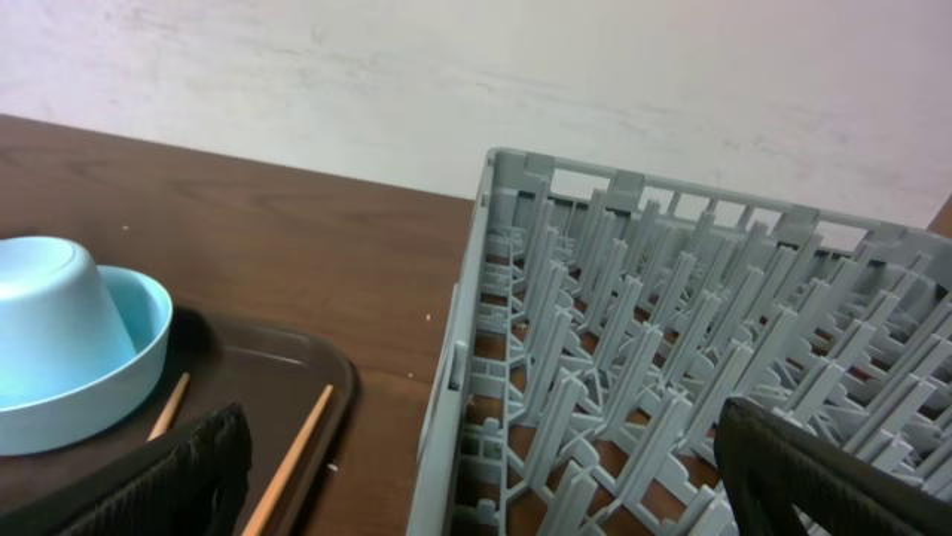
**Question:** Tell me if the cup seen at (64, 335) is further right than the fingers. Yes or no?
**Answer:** No.

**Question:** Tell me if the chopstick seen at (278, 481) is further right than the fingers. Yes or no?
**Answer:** No.

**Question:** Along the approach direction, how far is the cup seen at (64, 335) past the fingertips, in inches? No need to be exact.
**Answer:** 5 in.

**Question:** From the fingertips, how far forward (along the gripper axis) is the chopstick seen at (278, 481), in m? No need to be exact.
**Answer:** 0.11 m.

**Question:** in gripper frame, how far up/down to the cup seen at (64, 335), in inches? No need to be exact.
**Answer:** Down: 2 in.

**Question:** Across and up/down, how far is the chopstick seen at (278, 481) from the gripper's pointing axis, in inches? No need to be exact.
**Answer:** Left: 4 in, down: 5 in.

